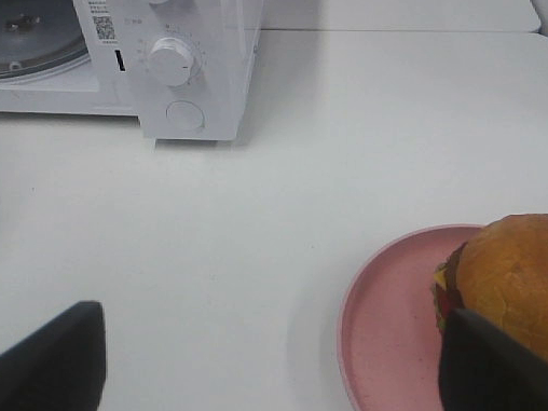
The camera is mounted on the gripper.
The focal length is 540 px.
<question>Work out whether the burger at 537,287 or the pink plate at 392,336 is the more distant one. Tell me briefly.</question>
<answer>The pink plate.</answer>
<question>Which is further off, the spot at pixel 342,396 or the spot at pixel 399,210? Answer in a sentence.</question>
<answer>The spot at pixel 399,210, it's more distant.</answer>
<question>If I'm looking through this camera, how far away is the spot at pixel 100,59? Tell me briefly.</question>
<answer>Depth: 46.9 centimetres.</answer>
